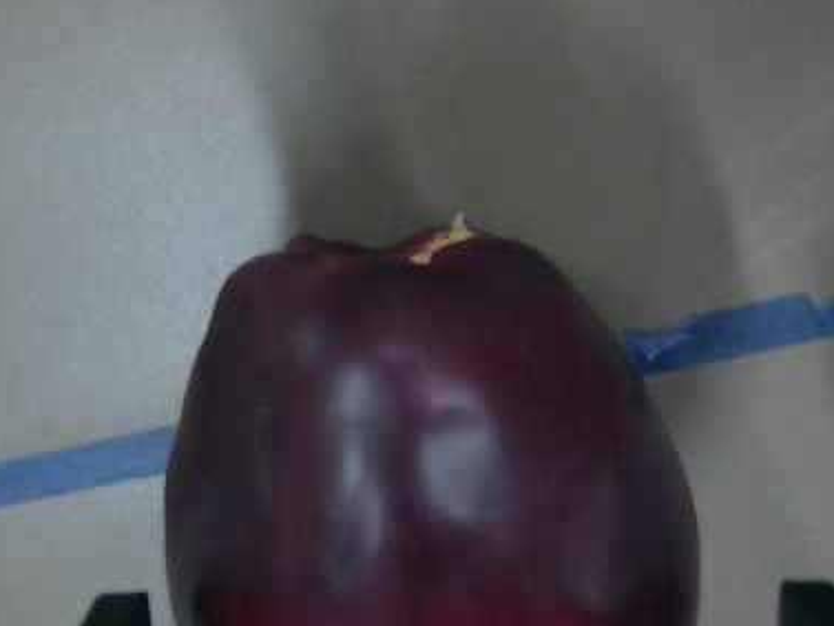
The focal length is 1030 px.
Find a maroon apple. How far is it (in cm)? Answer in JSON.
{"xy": [434, 531], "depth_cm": 12.5}
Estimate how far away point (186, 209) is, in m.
0.182
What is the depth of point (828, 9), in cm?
16.0
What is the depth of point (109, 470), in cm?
20.4
